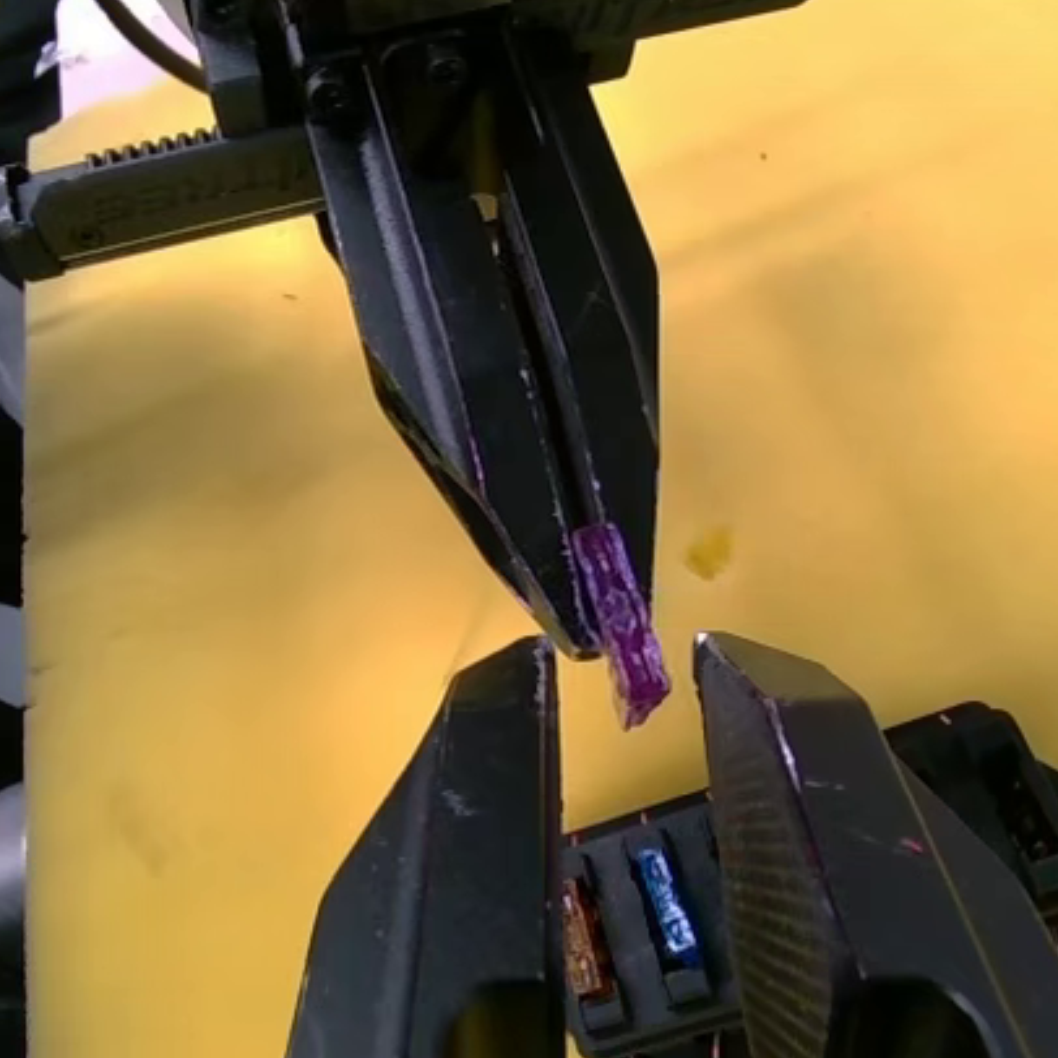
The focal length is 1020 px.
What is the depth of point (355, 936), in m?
0.06
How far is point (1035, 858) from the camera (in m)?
0.17
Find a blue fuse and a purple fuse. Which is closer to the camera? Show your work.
Blue fuse: at (678, 944), depth ≈ 16.7 cm
Purple fuse: at (598, 545), depth ≈ 10.3 cm
Compare the depths: 10.3 < 16.7
Closer: purple fuse
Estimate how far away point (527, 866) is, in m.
0.07
